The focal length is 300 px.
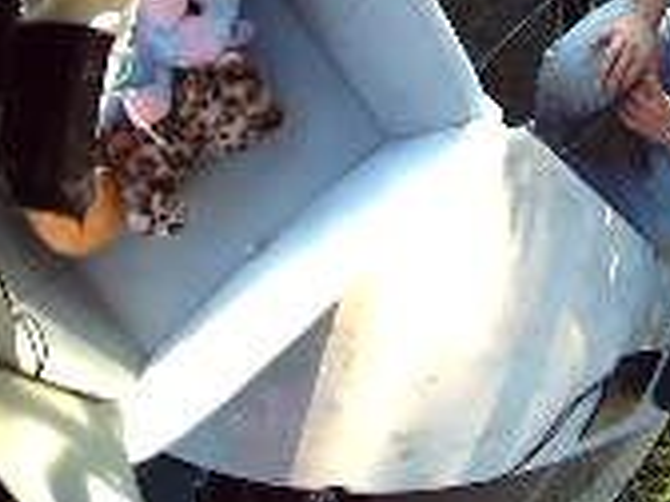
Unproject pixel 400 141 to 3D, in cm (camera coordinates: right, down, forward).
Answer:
(5.4, -9.1, 24.1)

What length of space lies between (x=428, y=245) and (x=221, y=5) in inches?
11.80

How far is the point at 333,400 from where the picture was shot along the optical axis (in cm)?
36.5

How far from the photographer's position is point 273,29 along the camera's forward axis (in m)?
0.234

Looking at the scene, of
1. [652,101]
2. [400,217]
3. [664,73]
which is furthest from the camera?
[664,73]

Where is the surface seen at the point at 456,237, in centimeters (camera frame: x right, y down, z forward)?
(14.1, -1.1, 34.2)

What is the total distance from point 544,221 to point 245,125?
404mm

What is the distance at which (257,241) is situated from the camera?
0.286 m

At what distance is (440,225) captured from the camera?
33.4 centimetres

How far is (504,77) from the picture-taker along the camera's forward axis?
80.2 centimetres

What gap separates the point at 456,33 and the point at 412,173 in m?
0.905

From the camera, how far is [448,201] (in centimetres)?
32.8

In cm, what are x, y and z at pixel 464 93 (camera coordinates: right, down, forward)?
(7.2, -8.8, 14.5)

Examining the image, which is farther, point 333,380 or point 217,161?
point 333,380

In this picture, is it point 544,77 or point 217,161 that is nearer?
point 217,161

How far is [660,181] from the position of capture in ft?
1.325

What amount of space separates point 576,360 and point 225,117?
0.662 meters

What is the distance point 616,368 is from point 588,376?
0.127 meters

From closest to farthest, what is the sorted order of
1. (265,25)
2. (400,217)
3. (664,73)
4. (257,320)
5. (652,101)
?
(400,217) < (257,320) < (265,25) < (652,101) < (664,73)

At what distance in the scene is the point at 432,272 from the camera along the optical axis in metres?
0.346

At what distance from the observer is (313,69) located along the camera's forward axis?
0.825ft

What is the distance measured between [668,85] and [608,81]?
0.324m

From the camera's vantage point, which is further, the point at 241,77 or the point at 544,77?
the point at 544,77
